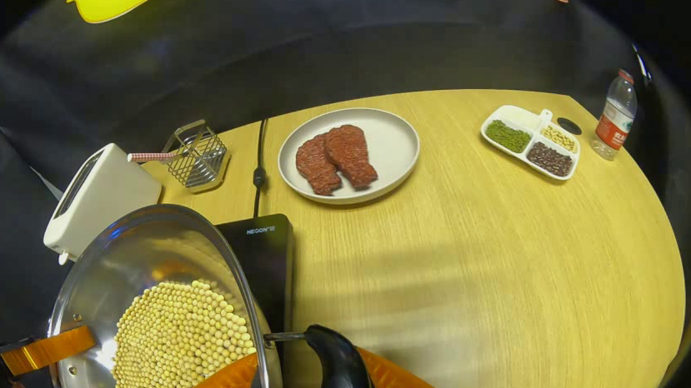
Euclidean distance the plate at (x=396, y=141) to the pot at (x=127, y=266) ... 16 in
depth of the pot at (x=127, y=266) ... 7 in
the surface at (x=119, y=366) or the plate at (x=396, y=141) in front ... the surface at (x=119, y=366)
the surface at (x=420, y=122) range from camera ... 17 in
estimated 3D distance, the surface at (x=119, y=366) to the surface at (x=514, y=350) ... 16 in
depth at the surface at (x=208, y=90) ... 19 in
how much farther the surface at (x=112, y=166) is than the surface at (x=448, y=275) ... 3 in
